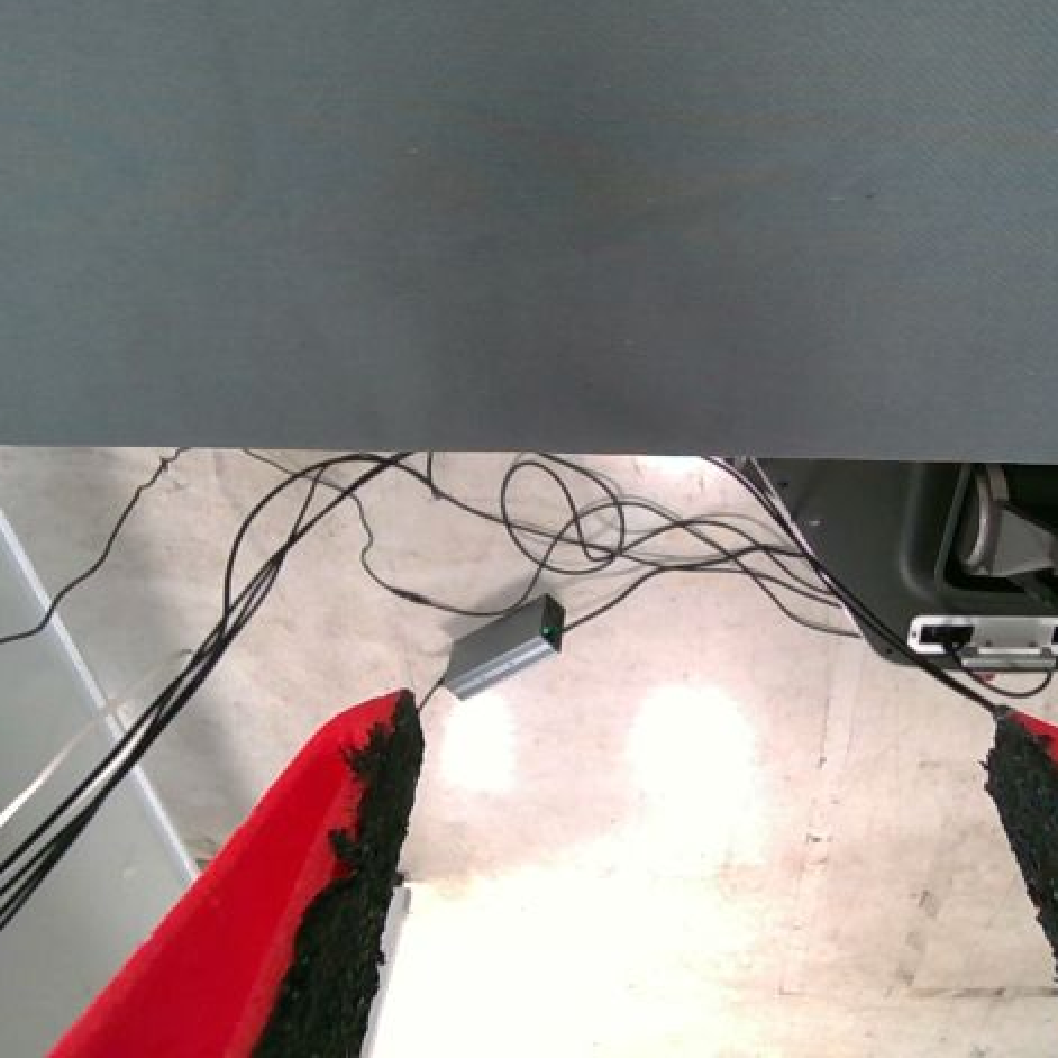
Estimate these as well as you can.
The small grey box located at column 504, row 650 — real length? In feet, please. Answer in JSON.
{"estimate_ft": 0.7}
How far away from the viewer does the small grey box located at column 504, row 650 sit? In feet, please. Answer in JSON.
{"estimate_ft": 4.5}
